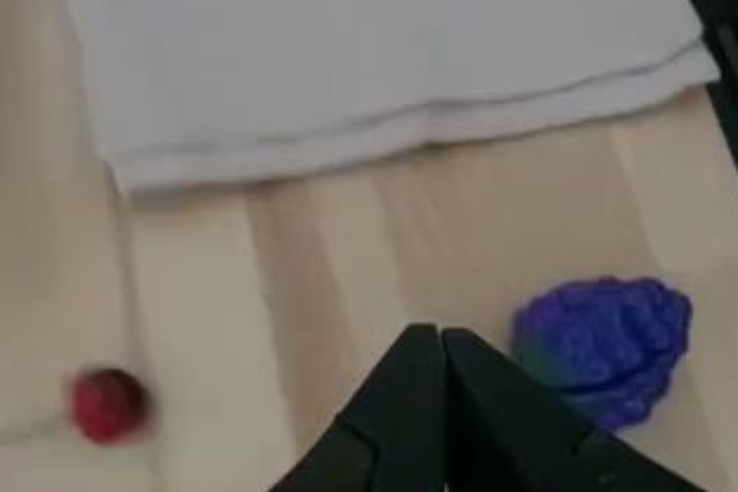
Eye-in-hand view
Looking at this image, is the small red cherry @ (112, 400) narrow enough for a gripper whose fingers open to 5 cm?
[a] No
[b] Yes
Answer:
b
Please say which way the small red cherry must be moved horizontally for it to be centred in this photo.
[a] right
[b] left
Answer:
a
